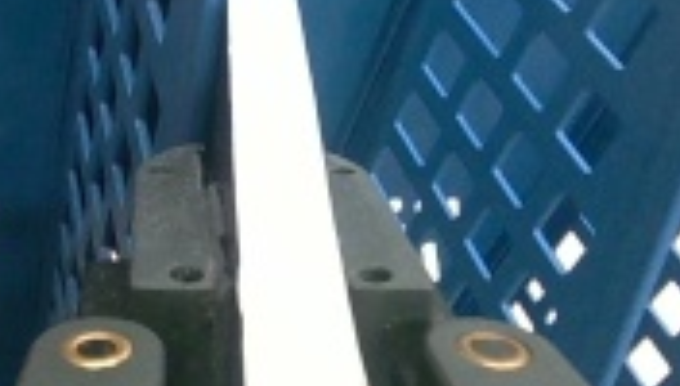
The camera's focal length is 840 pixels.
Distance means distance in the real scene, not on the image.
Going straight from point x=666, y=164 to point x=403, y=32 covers 8 cm.
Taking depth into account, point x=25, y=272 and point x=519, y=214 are 15 cm apart.
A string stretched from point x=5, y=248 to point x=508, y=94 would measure 14 cm.
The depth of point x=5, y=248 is 23 cm.
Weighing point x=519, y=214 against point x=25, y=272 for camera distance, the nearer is point x=519, y=214.
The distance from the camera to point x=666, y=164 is 15 cm.
